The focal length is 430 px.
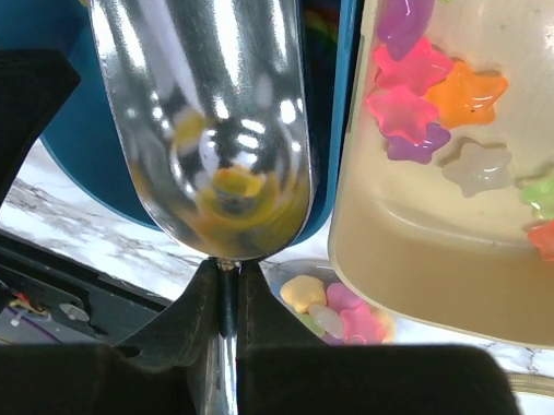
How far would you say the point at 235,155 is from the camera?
121 millimetres

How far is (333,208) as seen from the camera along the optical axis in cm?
12.8

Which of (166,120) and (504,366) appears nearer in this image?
(166,120)

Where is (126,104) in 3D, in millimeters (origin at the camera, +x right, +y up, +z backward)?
(-41, 28, -116)

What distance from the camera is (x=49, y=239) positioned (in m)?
0.30

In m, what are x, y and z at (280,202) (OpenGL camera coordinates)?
(0.001, 0.001, -0.120)

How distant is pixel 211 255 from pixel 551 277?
0.13 m

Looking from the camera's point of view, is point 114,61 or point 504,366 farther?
point 504,366

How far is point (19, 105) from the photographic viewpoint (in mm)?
122

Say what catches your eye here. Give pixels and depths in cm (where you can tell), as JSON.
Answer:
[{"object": "clear cup", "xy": [336, 311]}, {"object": "beige tray", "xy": [424, 275], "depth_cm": 16.7}, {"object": "metal scoop", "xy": [205, 89], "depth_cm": 11.4}]

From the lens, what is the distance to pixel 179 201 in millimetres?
128

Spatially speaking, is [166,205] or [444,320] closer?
[166,205]

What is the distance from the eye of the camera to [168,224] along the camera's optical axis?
0.422 ft

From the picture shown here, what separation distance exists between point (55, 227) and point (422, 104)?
0.842 ft

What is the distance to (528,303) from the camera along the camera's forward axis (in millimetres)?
161

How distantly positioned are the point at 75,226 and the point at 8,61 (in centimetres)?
18.0

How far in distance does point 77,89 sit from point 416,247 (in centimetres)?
14.3

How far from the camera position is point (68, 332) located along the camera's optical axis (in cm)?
45.7
